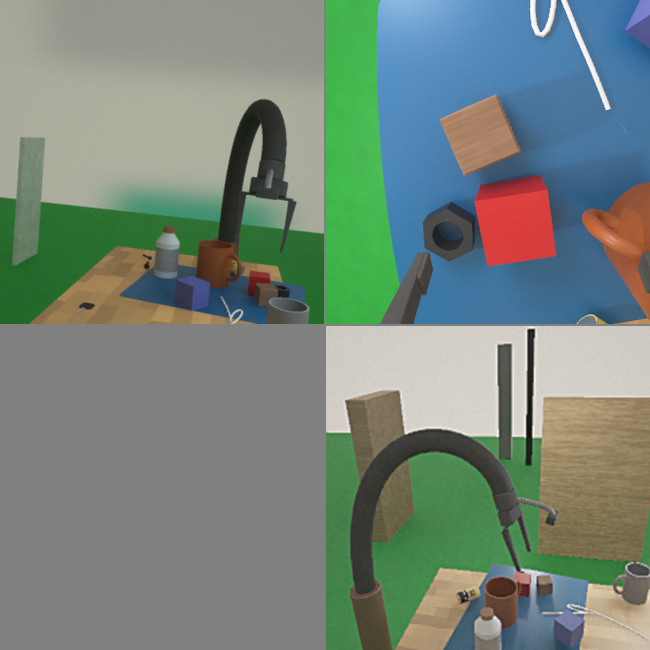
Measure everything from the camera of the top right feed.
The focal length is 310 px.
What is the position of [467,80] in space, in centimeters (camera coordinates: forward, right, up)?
(23.6, -1.6, 6.3)

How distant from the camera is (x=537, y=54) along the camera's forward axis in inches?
9.05

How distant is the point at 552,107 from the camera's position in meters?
0.236

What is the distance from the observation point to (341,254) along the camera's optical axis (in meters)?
1.002

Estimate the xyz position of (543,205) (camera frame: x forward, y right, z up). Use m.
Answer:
(0.199, 0.036, -0.028)

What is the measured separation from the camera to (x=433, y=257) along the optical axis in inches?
10.28

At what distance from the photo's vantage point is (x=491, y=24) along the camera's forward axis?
22.8cm

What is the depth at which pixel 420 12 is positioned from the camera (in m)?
0.230

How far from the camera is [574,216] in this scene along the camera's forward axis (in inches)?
9.76

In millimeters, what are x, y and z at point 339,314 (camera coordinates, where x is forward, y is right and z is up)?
(1049, -601, -600)

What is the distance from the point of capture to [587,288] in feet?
0.845

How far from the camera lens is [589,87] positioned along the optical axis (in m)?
0.231
